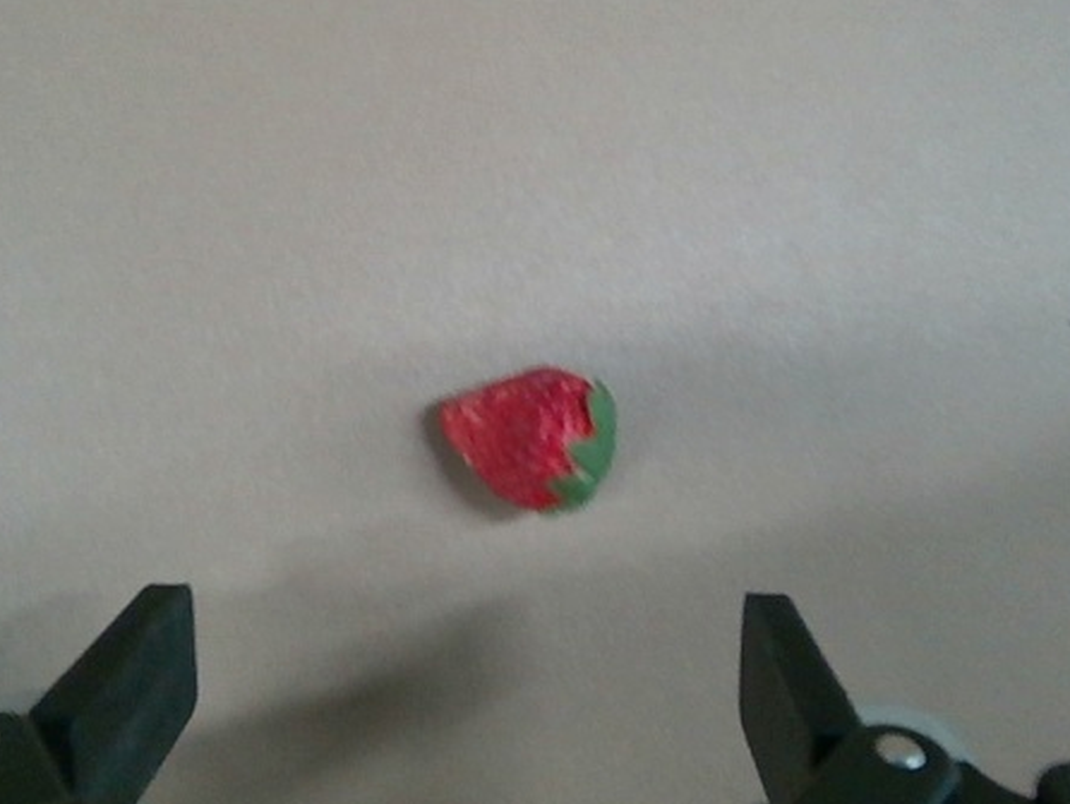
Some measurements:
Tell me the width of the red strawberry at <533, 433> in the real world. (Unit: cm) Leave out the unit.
3.5
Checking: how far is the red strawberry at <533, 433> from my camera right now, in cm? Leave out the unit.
18.9
